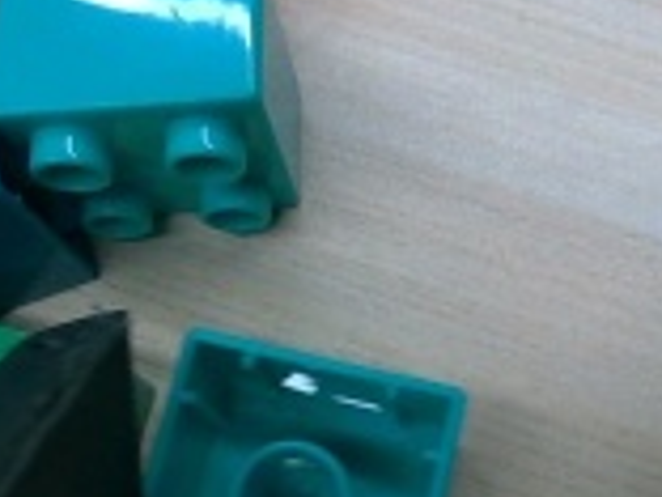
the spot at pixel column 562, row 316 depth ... 122 millimetres
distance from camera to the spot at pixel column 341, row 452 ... 105 millimetres
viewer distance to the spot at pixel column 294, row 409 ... 107 millimetres
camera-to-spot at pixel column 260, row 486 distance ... 100 millimetres
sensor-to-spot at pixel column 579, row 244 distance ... 126 millimetres
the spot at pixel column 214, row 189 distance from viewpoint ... 120 millimetres
